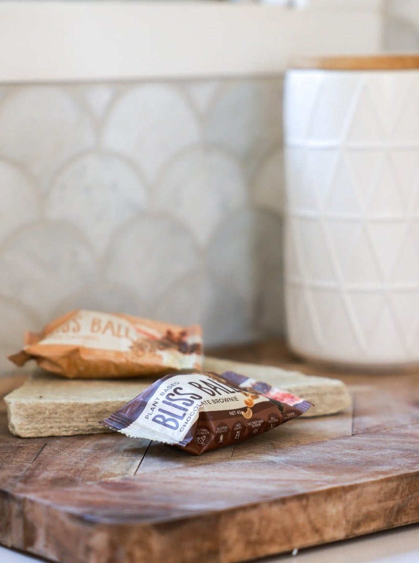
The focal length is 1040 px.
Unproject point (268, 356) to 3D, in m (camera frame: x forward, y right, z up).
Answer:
(1.03, 0.06, -0.07)

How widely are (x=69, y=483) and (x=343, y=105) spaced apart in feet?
1.46

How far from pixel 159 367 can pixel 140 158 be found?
27 cm

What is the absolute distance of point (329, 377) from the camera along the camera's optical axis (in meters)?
0.92

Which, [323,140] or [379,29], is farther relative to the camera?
[379,29]

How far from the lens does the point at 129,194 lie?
100cm

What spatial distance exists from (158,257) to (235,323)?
120mm

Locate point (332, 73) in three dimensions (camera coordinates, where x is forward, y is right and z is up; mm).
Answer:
(914, 107, 181)

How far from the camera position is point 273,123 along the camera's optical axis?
3.54 feet

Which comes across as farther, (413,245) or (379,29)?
(379,29)

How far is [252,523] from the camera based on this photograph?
0.59 metres

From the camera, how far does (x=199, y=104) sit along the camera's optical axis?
40.3 inches

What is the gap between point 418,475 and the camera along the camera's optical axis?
66 centimetres

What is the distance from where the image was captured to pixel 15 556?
24.3 inches

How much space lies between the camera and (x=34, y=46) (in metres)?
0.92

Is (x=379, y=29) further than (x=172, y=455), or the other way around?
(x=379, y=29)

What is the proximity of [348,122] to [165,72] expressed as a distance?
0.19 meters

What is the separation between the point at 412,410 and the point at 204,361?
0.18 metres

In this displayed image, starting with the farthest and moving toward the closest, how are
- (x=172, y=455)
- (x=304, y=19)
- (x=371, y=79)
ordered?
(x=304, y=19), (x=371, y=79), (x=172, y=455)

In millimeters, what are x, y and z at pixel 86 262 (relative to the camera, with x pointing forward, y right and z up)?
(983, -116, 18)

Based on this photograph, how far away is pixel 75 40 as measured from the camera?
94cm

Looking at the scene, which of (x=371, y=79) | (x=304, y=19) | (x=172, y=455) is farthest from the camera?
(x=304, y=19)

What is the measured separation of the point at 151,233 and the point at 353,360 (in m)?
0.23
